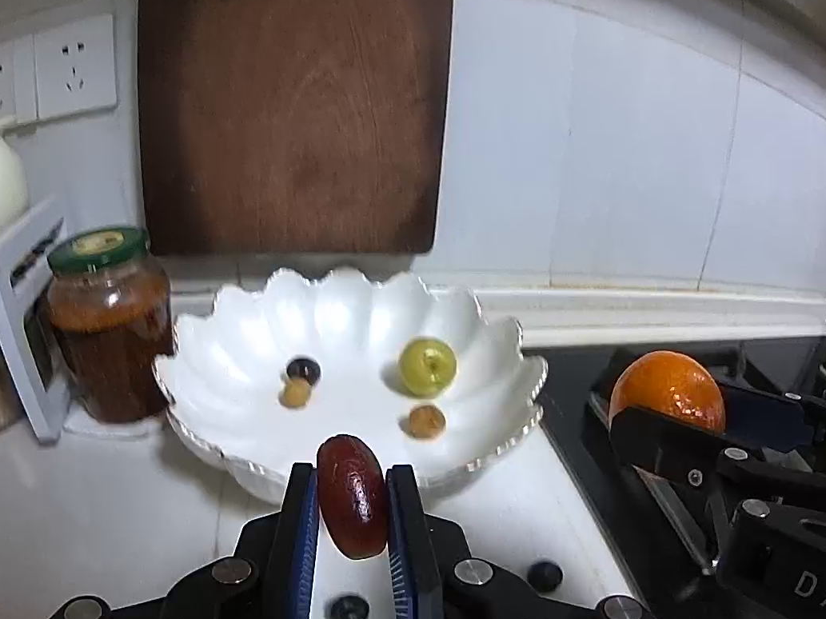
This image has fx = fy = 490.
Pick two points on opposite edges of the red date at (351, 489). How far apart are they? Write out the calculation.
Real size ≈ 3.2 cm
Edges: (349, 435), (354, 559)
Apparent size = √((354 - 349)² + (559 - 435)²) = 124 px
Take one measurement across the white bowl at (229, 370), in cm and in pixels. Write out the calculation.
Real size ≈ 27.1 cm
Edges: (159, 387), (545, 380)
Apparent size = √((545 - 159)² + (387 - 380)²) = 386 px
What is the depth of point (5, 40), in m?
0.312
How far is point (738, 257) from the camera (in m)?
0.529
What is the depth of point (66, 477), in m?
0.320
